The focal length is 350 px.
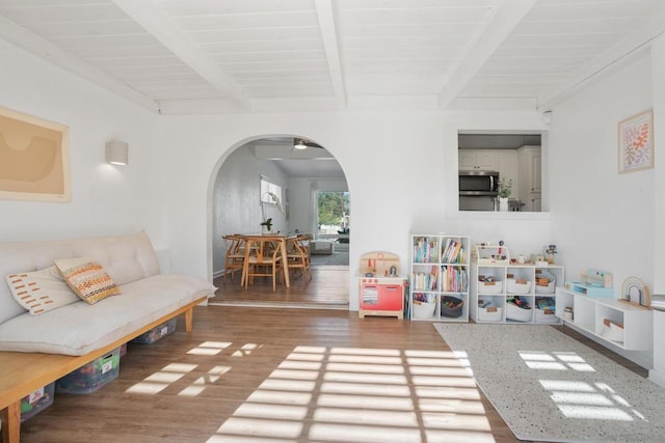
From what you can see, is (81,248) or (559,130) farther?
(559,130)

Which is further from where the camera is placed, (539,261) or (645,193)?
(539,261)

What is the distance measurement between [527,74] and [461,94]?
25.0 inches

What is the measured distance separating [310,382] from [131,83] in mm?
3346

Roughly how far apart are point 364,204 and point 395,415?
2481mm

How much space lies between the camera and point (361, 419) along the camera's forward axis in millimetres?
1852

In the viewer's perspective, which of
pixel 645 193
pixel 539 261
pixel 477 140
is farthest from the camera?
pixel 477 140

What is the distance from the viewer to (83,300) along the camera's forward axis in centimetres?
230

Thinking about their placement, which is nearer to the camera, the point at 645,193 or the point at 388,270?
the point at 645,193

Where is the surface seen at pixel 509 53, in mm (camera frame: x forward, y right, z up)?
(2795, 1424, 1353)

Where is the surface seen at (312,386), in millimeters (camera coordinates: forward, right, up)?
(2213, -129, -1051)

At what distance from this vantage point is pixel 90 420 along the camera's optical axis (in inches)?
72.5

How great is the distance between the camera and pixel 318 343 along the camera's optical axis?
116 inches

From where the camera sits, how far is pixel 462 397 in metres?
2.09

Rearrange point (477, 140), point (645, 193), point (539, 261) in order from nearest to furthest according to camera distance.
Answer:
point (645, 193) < point (539, 261) < point (477, 140)

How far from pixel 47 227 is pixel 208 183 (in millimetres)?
1708

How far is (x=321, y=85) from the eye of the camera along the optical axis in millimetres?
3572

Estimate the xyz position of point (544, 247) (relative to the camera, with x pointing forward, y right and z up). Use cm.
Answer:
(389, 238, -29)

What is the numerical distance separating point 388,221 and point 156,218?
2.76 metres

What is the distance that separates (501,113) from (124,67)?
389 cm

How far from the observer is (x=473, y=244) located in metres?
3.98

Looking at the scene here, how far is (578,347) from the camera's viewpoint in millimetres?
2930

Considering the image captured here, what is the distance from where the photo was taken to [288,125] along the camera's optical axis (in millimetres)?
4078
